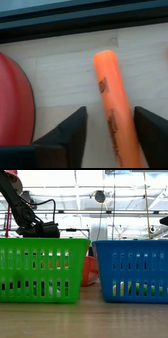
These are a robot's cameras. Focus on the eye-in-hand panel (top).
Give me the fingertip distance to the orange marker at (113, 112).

Estimated at 13 mm.

